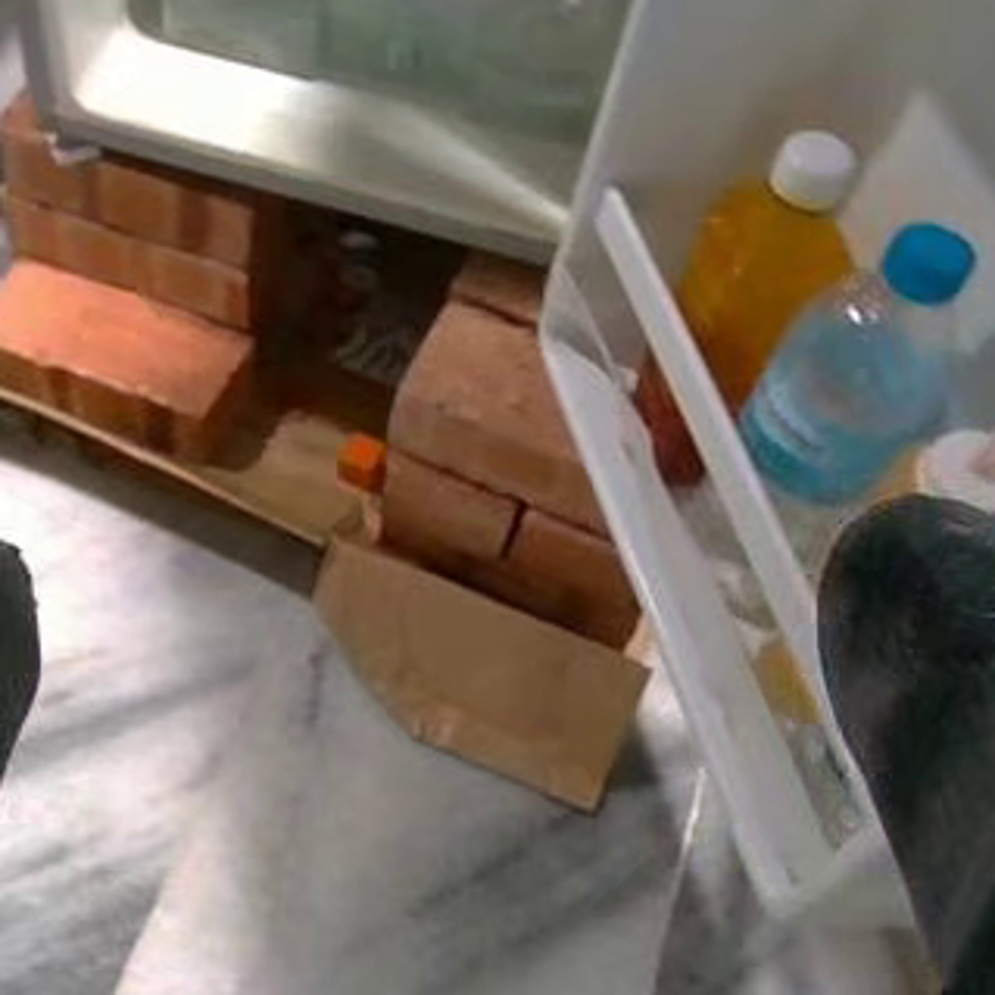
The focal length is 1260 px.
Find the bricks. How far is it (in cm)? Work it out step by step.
Pixel: (123, 310)
Edge pixels: (84, 420), (133, 295)
Apparent span = sqrt((133 - 84)^2 + (420 - 295)^2) = 134 px
True span: about 10.1 cm
Depth = focal length * true span / apparent span = 1260 * 10.1 / 134 = 95.0 cm
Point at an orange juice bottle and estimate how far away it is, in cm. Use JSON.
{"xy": [747, 285], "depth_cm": 50.2}
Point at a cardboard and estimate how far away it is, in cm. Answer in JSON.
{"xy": [485, 678], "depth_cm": 83.4}
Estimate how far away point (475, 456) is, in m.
0.79
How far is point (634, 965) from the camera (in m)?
0.78
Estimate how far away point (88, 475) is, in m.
0.95
